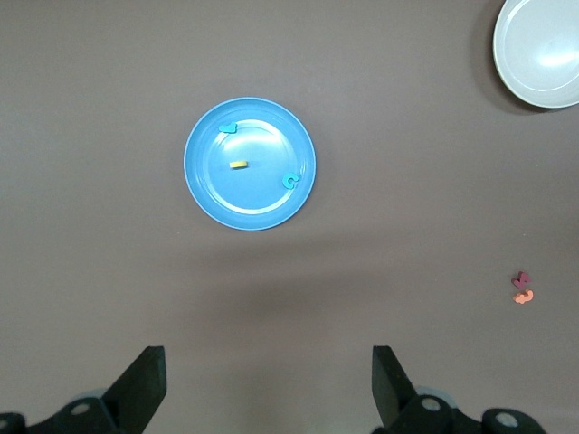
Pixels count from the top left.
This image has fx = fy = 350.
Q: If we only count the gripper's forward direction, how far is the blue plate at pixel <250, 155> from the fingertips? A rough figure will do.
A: 39 centimeters
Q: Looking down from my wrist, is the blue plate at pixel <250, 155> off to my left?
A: yes
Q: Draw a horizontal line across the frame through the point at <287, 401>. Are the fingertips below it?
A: no
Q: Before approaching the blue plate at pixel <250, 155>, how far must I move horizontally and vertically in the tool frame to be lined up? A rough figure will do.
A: left 6 centimeters, up 13 centimeters
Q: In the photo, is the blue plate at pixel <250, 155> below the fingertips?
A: no
